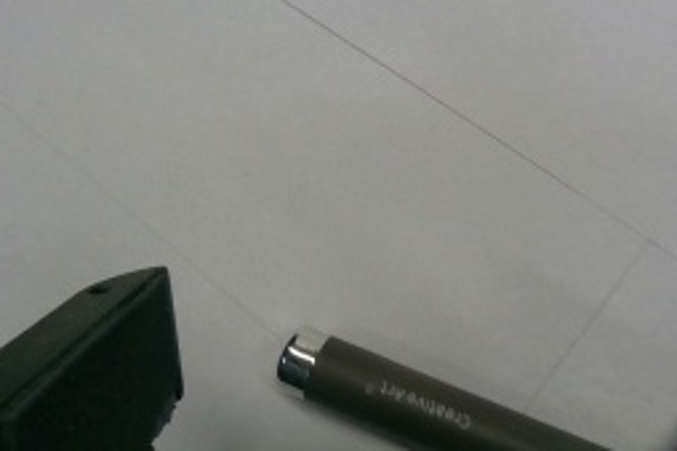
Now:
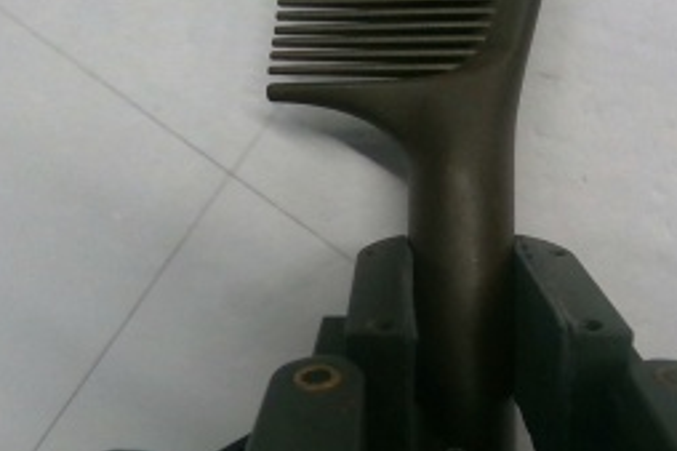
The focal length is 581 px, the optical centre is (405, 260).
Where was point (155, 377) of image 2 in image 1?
out of view
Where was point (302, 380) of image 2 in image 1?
on the gripper
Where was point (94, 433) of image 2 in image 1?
out of view
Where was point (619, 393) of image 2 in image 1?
on the gripper
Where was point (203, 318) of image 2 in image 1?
out of view
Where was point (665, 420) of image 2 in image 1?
on the gripper
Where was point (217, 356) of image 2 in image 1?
out of view
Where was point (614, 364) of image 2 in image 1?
on the gripper
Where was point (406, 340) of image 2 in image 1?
on the gripper
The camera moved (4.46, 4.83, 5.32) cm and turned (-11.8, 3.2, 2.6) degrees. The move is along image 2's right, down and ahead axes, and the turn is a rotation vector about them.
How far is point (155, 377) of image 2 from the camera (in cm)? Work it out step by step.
In image 1: out of view, so can't triangulate
Estimated depth ~ 11.7 cm
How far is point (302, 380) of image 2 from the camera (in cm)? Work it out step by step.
In image 1: it moves with the camera, so can't triangulate
Estimated depth ~ 7.0 cm
